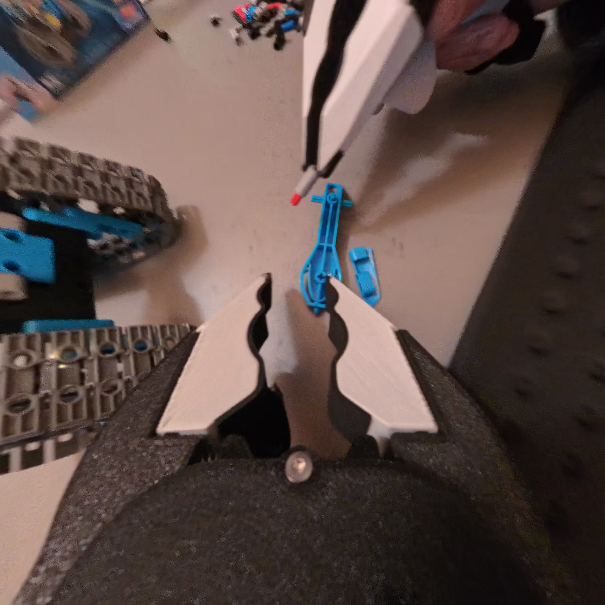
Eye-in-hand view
- the smooth beige table located at (212,131) depth value (m): 0.226
- distance camera to the blue printed cardboard box located at (65,42) (m): 0.264
- distance from the blue printed cardboard box located at (65,42) to the dark perforated panel located at (540,294) (m): 0.472
- the spot at pixel (433,97) vs the spot at pixel (187,128) nearer: spot at pixel (433,97)
- distance to the spot at pixel (268,81) minus distance to the spot at pixel (575,426) (m): 0.126
- Euclidean distance the smooth beige table located at (212,131) to the spot at pixel (470,3) (m): 0.192
- range offset the spot at pixel (122,266) behind the dark perforated panel located at (540,294) (m): 0.068
